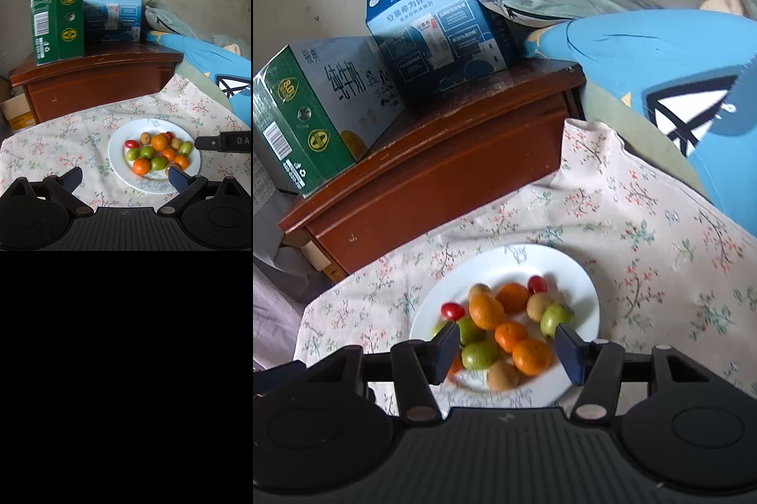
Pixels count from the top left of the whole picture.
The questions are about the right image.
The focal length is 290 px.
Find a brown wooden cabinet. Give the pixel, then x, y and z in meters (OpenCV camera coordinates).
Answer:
(440, 162), at (-0.087, -0.119, 0.367)

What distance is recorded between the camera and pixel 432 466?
0.039 meters

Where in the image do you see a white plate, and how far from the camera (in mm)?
[568, 267], 292 mm

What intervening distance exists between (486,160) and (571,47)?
19.5 cm

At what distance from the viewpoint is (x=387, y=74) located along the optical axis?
1.573 feet

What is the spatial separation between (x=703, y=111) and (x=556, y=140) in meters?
0.248

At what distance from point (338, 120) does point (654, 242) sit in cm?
40.4

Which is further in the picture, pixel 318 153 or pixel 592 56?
pixel 318 153

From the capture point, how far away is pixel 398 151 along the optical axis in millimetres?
327

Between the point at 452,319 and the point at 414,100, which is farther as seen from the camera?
the point at 414,100

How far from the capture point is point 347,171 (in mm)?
326

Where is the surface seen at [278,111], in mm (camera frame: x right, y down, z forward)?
(-289, -183, 251)

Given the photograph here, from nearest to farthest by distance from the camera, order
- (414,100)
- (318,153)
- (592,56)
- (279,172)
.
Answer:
(592,56) < (318,153) < (414,100) < (279,172)

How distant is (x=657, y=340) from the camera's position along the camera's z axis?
21.1 centimetres

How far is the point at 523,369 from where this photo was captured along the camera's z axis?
22.1 centimetres

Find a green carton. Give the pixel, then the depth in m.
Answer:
(303, 120), 0.270 m

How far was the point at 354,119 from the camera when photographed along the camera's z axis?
1.103ft

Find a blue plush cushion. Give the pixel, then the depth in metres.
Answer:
(722, 97), 0.123 metres

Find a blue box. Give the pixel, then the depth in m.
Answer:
[440, 42], 0.428 m

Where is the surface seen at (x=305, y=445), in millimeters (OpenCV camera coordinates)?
(-40, 38, 37)

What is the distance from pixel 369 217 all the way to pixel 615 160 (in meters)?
0.344

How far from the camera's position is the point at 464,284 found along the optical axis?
33.7 cm
